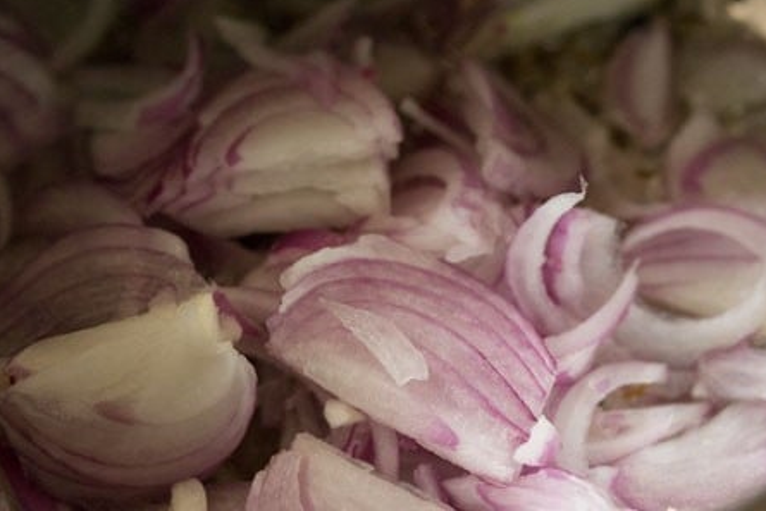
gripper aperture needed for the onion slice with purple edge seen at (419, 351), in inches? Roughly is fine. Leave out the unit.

1

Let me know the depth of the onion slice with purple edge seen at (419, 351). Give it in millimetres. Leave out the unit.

279

